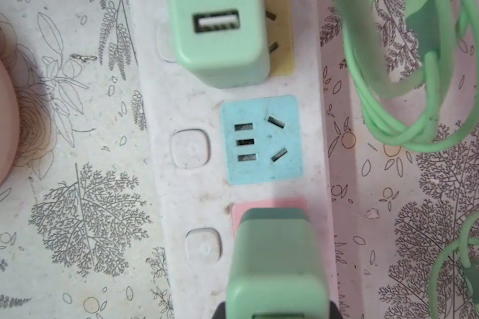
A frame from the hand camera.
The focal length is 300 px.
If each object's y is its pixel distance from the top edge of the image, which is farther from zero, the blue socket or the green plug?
the green plug
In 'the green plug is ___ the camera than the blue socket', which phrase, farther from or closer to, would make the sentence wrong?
farther from
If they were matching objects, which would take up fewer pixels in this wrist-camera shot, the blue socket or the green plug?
the blue socket
